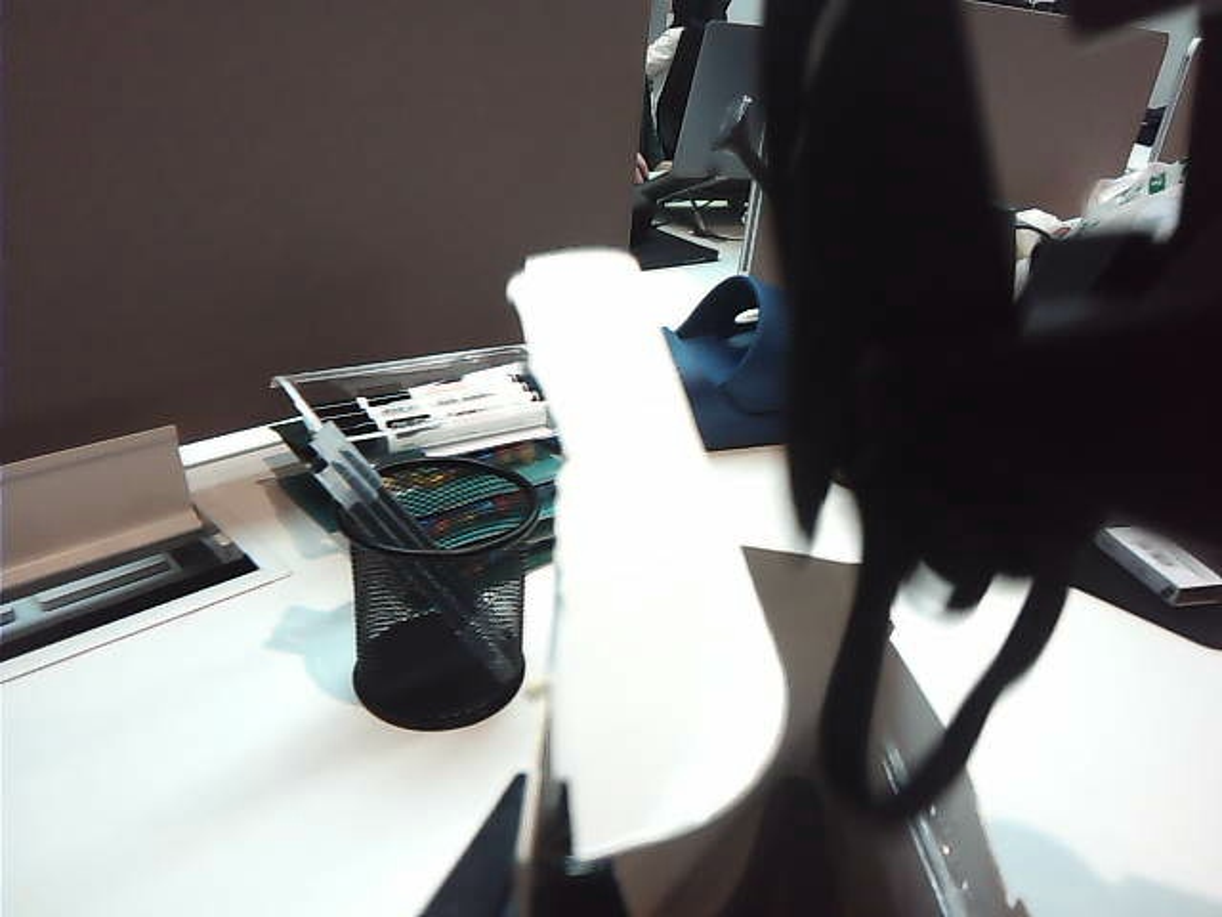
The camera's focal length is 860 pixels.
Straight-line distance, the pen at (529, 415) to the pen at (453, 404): 5 centimetres.
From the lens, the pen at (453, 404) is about 55 centimetres away.
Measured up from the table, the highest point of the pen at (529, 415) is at 7 centimetres.
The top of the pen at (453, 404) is 7 centimetres above the table.
